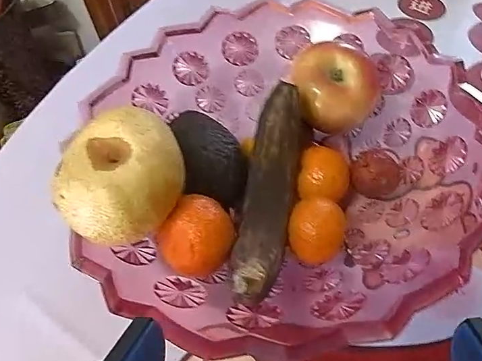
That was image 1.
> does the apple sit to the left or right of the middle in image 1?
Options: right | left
right
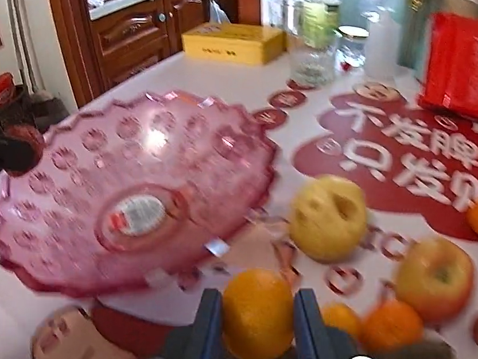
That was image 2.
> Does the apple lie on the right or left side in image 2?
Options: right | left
right
